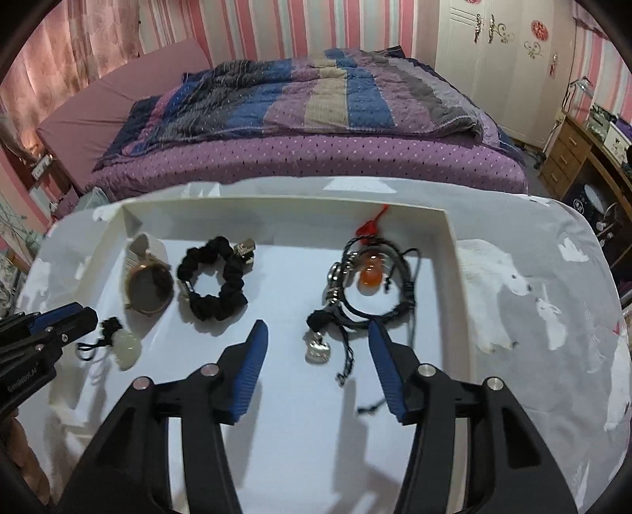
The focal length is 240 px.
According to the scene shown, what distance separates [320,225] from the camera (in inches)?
7.50

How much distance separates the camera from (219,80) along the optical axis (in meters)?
1.14

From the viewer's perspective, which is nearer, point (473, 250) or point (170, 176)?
point (473, 250)

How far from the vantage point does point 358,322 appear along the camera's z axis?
0.506 ft

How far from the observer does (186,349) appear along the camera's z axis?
6.03 inches

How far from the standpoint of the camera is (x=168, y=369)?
144 mm

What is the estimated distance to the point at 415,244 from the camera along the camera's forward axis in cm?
18.2

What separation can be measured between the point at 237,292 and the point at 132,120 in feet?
5.28

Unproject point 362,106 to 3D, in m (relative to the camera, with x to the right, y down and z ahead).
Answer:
(0.174, -0.587, 0.789)

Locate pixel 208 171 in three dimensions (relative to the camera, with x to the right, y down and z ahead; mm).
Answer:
(-411, -334, 816)

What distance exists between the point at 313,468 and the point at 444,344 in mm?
119

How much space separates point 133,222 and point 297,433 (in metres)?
0.27

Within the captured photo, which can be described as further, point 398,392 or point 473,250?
point 473,250

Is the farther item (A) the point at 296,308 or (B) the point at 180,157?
(B) the point at 180,157

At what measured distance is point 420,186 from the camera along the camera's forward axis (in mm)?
231

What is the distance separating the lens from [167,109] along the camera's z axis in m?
1.00

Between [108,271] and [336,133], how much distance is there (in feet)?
2.59

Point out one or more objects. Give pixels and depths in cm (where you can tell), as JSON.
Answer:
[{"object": "wooden dresser", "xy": [573, 154]}, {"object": "black cord", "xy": [318, 350]}, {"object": "black scrunchie bracelet", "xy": [215, 283]}, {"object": "grey animal-print cloth", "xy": [533, 316]}, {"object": "white-strapped watch", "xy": [148, 279], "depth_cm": 15.1}, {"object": "white tray", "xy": [454, 245], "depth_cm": 15.2}]
